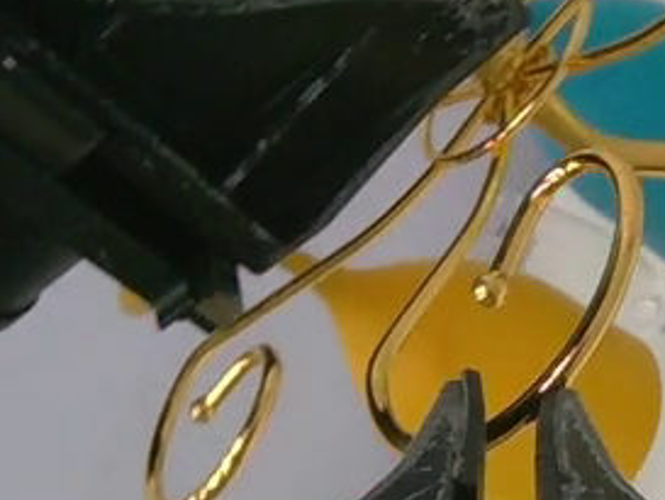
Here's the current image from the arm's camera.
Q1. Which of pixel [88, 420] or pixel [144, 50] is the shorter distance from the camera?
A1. Pixel [144, 50].

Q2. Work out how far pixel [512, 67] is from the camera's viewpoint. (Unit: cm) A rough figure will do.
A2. Approx. 25 cm.

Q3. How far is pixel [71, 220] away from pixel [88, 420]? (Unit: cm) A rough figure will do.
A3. Approx. 68 cm.

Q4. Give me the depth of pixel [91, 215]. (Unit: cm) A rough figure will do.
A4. Approx. 22 cm.

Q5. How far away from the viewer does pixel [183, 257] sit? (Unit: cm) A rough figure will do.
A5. Approx. 23 cm.

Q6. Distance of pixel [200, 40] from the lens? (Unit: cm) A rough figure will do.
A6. Approx. 22 cm.

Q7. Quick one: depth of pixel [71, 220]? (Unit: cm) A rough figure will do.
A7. Approx. 22 cm.

